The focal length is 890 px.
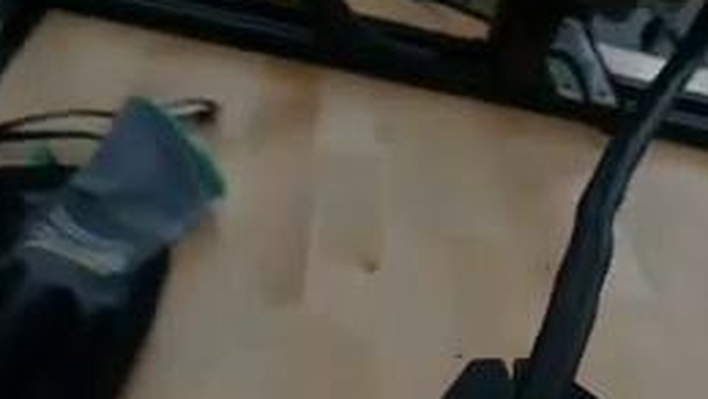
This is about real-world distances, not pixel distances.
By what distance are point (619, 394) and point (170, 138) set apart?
27.0 cm

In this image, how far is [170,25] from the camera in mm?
674

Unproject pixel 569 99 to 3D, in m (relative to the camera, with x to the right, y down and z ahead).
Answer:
(0.173, -0.079, 0.701)

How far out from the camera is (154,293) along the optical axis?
42.9 centimetres

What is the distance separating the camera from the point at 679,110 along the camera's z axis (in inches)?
29.75

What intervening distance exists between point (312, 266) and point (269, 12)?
288 mm

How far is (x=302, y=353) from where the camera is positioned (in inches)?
16.93

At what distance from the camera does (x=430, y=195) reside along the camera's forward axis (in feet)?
1.876

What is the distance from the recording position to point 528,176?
0.620 metres

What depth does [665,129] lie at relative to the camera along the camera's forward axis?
2.345ft

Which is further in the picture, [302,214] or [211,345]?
[302,214]

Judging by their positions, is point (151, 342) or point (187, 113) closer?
point (151, 342)

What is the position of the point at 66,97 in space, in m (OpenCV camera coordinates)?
(-0.178, -0.063, 0.575)

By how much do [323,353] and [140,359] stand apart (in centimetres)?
8.6

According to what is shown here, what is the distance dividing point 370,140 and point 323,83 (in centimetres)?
7.7

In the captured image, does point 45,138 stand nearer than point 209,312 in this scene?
No

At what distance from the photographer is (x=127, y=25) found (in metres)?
0.670

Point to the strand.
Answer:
(597,214)
